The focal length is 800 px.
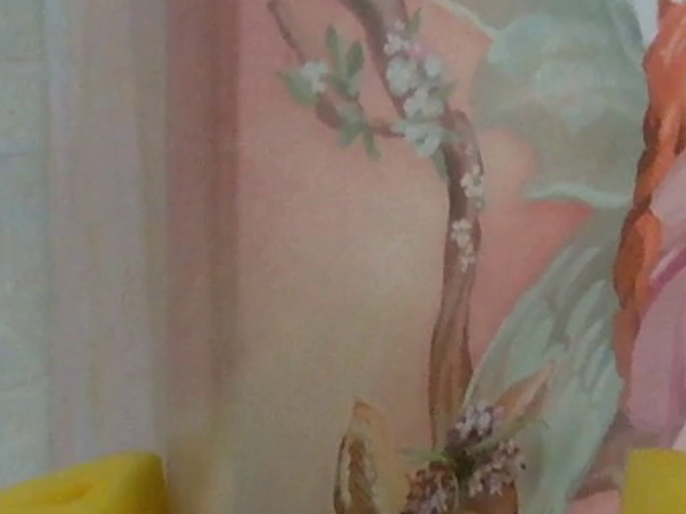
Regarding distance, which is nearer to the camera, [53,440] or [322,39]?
[322,39]

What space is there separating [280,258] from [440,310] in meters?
0.020

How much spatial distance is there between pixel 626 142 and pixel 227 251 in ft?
0.176

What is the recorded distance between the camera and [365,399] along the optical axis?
88mm

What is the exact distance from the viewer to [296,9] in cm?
7.7

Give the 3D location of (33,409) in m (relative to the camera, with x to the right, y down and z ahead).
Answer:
(-0.057, 0.028, 0.152)

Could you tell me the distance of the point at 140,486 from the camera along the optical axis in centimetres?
8.6

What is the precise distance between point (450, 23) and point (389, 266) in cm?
2.7

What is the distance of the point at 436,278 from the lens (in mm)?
89

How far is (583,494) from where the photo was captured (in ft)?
0.346

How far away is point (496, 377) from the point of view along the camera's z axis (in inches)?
3.76

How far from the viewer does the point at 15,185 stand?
0.463 feet

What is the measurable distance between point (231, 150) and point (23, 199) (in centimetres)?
7.7

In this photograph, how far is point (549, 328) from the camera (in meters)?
0.098

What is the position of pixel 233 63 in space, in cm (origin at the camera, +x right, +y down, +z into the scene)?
(-1.1, -1.9, 7.7)

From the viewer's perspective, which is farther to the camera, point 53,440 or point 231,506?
point 53,440

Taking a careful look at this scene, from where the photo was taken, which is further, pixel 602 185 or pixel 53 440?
pixel 53 440
